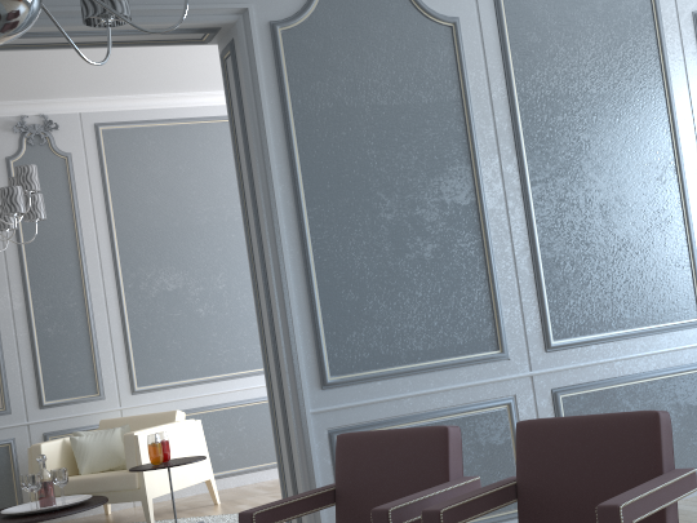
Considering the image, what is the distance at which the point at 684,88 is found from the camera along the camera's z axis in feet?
16.9

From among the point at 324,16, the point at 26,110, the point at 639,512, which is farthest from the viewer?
the point at 26,110

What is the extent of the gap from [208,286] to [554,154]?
146 inches

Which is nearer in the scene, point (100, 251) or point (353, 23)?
point (353, 23)

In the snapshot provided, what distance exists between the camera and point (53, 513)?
6.03m

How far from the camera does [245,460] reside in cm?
800

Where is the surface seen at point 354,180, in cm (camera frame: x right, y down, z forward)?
(3, -32, 457)

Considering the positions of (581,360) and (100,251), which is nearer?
(581,360)

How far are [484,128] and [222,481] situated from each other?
403 cm

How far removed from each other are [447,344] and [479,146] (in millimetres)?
842

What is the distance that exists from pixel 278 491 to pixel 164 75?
277 cm

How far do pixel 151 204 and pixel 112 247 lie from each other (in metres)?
0.40

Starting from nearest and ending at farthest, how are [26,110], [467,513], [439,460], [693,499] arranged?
[467,513], [439,460], [693,499], [26,110]

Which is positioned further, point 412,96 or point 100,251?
point 100,251

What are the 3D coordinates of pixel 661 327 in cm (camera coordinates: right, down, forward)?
(138, 29, 497)

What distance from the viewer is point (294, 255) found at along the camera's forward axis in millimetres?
4452

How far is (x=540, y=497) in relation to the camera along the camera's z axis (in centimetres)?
308

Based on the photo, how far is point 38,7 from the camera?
8.23ft

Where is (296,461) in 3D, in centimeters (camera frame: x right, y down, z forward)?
(-20, 77, 441)

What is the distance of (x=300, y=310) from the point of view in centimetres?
444

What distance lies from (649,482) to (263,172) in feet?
7.16

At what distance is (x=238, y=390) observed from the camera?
8.03 meters

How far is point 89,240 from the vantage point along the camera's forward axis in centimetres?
782
